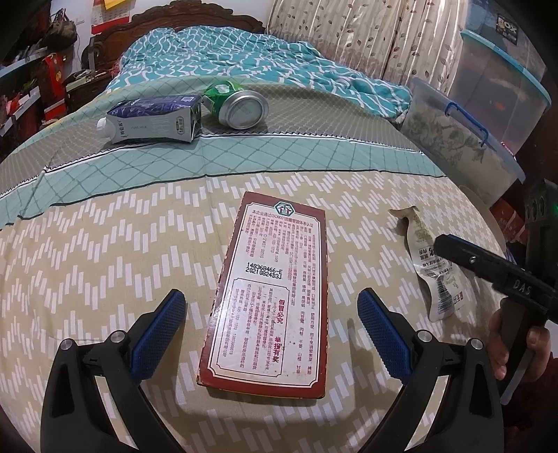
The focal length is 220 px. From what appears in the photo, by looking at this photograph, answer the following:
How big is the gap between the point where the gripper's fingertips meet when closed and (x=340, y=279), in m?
0.052

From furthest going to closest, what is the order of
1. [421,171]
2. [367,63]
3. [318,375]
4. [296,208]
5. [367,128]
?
[367,63], [367,128], [421,171], [296,208], [318,375]

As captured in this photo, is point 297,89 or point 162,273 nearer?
point 162,273

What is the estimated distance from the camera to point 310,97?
42.3 cm

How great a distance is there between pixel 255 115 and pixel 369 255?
0.217 metres

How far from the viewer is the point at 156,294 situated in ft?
0.376

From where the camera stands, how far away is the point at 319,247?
5.22 inches

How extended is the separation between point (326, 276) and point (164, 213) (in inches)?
5.04

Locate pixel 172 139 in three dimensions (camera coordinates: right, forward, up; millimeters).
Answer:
(-120, 215, 112)

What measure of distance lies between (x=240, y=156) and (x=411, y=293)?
21.6 centimetres

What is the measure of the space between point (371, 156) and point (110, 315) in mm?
367

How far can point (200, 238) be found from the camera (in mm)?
147

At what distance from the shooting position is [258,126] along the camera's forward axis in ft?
0.920

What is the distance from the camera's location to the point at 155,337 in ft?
0.234

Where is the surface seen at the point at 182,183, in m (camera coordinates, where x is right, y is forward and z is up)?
(-0.083, 0.178, 0.047)

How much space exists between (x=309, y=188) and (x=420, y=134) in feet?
2.002

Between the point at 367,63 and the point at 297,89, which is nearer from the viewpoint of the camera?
the point at 297,89

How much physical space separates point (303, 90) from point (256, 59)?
713 millimetres

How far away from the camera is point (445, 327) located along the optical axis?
13.5 cm

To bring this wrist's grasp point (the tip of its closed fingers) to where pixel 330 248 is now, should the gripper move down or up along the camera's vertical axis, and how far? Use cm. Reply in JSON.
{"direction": "up", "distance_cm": 2.4}

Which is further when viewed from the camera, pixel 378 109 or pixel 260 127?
pixel 378 109

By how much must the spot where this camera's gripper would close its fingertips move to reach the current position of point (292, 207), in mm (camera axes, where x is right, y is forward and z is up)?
(13, 17, 53)

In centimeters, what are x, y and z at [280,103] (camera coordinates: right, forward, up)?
(1.3, 37.4, 26.5)

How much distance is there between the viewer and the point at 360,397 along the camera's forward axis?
97mm

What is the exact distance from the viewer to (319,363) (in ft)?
0.286

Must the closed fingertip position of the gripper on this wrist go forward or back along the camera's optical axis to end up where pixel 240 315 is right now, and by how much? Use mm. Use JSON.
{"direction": "back", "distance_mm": 34}

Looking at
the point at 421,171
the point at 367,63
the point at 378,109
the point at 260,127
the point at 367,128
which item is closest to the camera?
the point at 260,127
